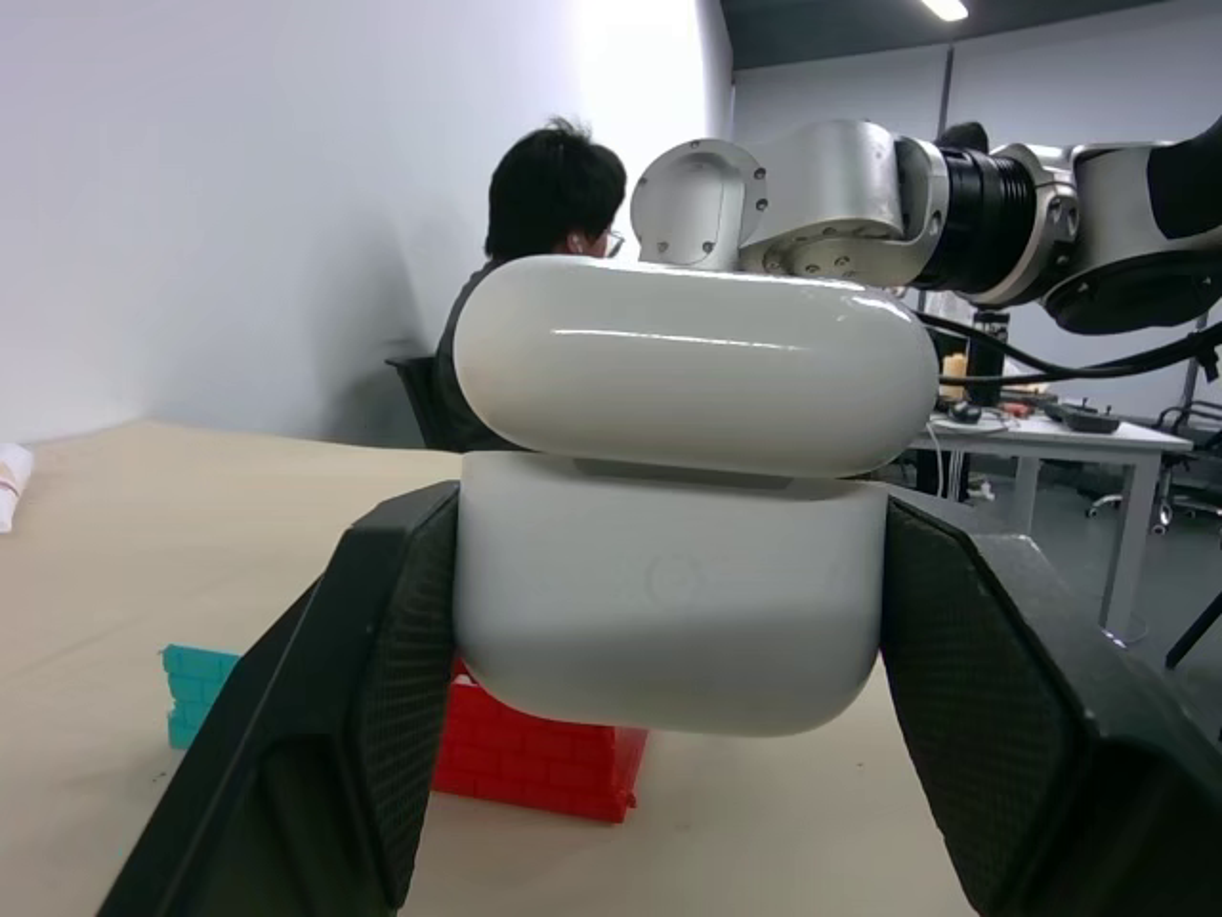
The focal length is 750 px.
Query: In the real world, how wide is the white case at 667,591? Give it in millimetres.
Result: 30mm.
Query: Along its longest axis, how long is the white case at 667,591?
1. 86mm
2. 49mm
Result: 2
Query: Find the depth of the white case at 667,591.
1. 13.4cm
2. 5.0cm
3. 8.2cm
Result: 3
